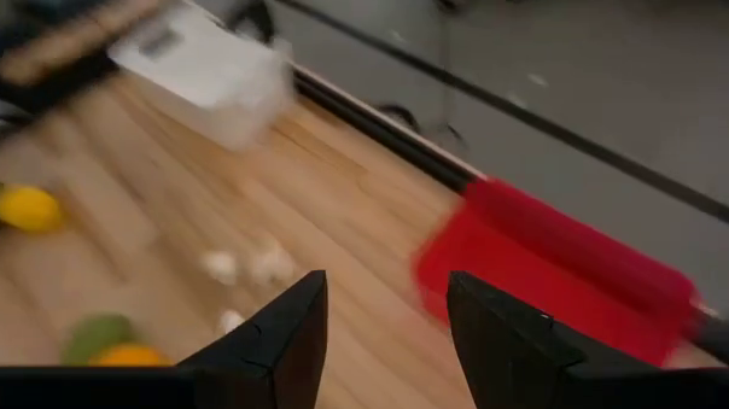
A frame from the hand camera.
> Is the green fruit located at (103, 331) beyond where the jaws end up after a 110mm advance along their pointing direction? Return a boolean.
True
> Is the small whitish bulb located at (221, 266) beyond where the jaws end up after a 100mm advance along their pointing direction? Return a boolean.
True
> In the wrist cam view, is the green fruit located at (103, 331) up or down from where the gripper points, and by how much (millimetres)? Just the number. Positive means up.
-154
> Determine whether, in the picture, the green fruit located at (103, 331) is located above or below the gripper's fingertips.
Below
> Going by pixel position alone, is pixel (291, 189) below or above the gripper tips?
Above
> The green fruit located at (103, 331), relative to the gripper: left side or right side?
left
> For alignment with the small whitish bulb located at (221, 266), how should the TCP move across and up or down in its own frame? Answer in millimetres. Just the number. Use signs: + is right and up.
[-140, -119]
